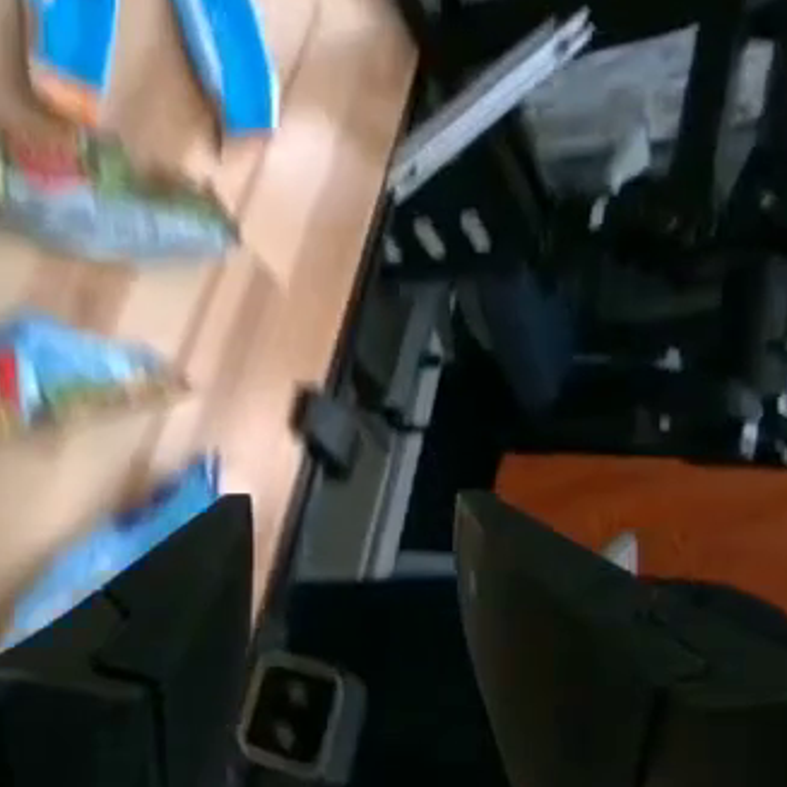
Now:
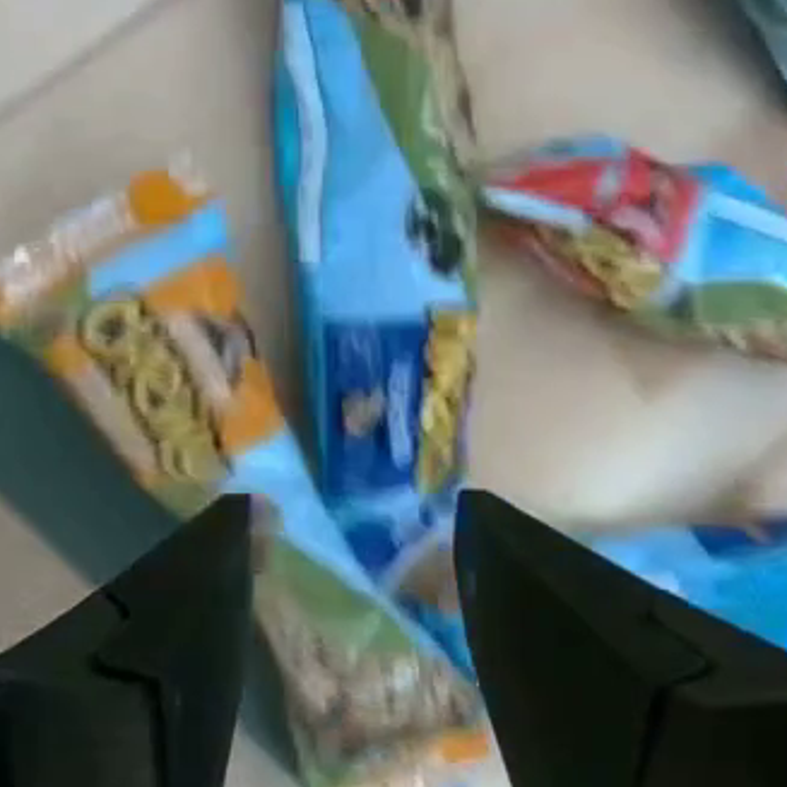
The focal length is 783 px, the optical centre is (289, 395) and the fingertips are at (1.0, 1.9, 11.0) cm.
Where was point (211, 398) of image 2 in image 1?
out of view
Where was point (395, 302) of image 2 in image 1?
out of view
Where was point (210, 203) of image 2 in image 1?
out of view
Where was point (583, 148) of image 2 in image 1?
out of view
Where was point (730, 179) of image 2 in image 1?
[40, 320]
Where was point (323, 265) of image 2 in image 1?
out of view
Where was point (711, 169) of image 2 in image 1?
[25, 321]
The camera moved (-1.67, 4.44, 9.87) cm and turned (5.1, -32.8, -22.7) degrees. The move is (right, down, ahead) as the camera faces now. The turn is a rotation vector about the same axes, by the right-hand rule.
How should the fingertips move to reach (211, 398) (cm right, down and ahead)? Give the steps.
Same point in image 1: out of view, so can't triangulate
Depth ≈ 12.9 cm
Right of the camera = (x − centre x) × depth / focal length = (211 − 289) × 12.9 / 783 = -1.3 cm
Down from the camera = (y − centre y) × depth / focal length = (398 − 395) × 12.9 / 783 = 0.0 cm
From the fingertips = (right, down, depth) − fingertips = (-1.3, 0.0, 12.9) − (1.0, 1.9, 11.0) = (-2.3, -1.9, 1.9) cm
Between the fingers? no
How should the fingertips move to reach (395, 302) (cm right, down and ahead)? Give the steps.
Same point in image 1: out of view, so can't triangulate
Depth ≈ 13.3 cm
Right of the camera = (x − centre x) × depth / focal length = (395 − 289) × 13.3 / 783 = 1.8 cm
Down from the camera = (y − centre y) × depth / focal length = (302 − 395) × 13.3 / 783 = -1.6 cm
From the fingertips = (right, down, depth) − fingertips = (1.8, -1.6, 13.3) − (1.0, 1.9, 11.0) = (0.8, -3.5, 2.3) cm
Between the fingers? no
